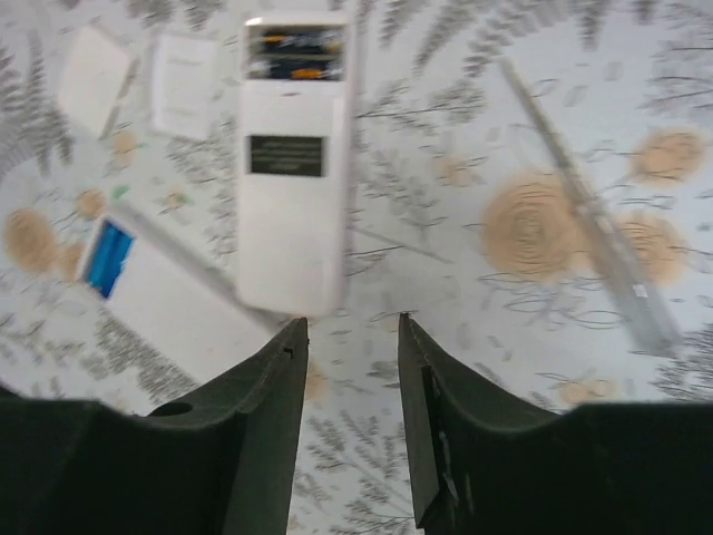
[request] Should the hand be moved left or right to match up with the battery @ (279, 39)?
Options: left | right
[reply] left
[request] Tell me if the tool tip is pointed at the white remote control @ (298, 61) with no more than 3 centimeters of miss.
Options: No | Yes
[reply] No
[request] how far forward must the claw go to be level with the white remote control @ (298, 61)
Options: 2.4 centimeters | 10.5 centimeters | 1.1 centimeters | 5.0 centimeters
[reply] 10.5 centimeters
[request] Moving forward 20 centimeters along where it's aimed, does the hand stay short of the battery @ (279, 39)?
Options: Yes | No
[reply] No
